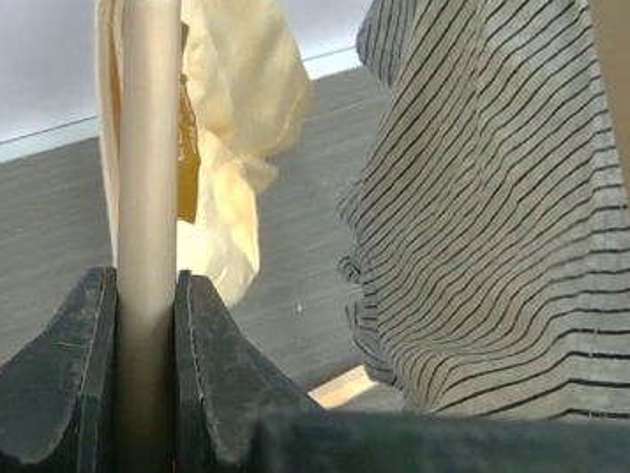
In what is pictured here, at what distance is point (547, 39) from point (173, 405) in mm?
151

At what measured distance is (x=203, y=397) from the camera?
8.4 centimetres

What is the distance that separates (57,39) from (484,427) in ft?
2.059

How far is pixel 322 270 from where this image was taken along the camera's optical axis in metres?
0.665

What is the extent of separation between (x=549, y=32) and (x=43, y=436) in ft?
0.606

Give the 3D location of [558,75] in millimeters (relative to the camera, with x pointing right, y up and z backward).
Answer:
(61, 42, -213)

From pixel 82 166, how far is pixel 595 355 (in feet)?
1.856

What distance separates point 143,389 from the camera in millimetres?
116

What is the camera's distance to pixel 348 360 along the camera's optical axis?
635mm

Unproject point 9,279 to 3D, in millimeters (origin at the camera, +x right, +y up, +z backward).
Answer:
(-261, -38, -622)

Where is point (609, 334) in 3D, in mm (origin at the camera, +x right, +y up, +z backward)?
(64, -22, -189)

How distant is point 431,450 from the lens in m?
0.036

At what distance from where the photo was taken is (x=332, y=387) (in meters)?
0.599

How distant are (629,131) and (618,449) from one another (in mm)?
155

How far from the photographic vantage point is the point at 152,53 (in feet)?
0.411

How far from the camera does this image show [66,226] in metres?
0.651

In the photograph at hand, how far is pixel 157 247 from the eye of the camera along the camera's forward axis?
0.121 meters

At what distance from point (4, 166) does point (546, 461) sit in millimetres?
701
